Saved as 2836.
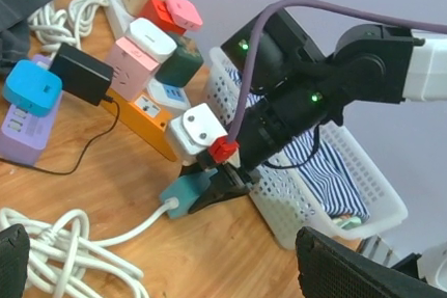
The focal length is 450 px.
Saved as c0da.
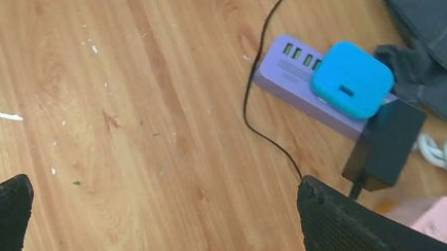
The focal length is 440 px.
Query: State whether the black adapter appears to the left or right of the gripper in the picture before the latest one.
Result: left
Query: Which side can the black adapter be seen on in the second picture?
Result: right
